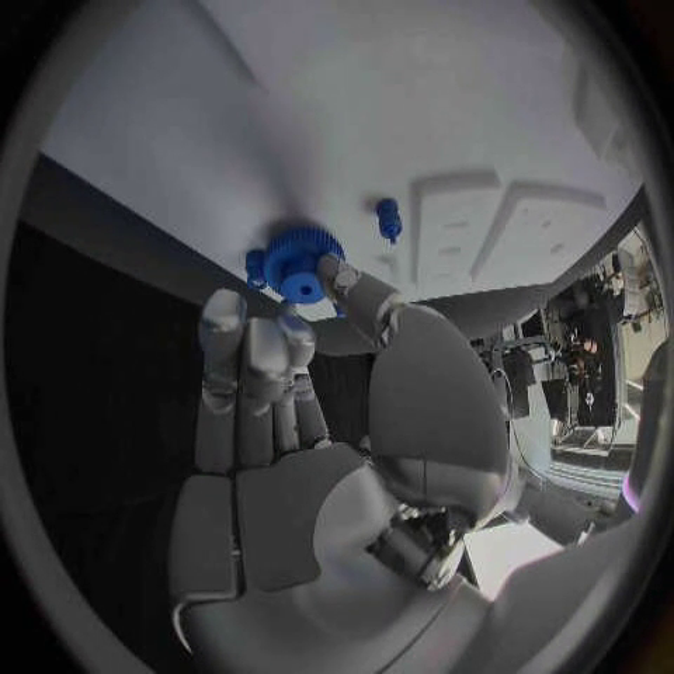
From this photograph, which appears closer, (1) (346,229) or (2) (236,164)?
(2) (236,164)

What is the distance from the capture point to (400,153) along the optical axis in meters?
0.072

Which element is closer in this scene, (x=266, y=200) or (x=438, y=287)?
(x=266, y=200)

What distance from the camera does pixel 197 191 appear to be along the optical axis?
0.080 meters

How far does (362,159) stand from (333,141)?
1.7 centimetres

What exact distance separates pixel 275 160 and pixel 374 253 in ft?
0.323

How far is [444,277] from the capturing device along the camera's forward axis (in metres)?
0.169

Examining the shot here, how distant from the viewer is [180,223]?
0.319ft

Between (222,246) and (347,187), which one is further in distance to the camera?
(222,246)

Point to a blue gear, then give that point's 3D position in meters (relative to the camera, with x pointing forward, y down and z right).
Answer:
[296, 263], at (0.124, -0.040, -0.024)

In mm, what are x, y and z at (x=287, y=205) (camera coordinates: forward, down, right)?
(102, -63, -27)

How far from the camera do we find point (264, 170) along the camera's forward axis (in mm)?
79

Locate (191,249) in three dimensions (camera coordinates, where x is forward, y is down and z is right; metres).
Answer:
(0.130, -0.060, -0.121)

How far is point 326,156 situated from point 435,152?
5.4 centimetres

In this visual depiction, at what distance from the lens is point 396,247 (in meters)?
0.141

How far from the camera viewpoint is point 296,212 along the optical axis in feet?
0.354

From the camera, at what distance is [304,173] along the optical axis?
0.273 feet
